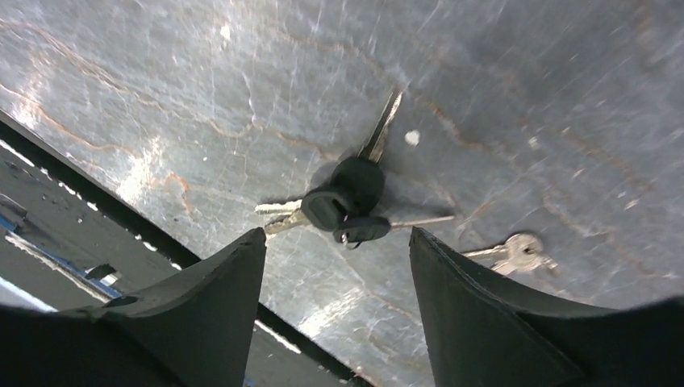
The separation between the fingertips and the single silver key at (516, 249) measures 4.1 in.
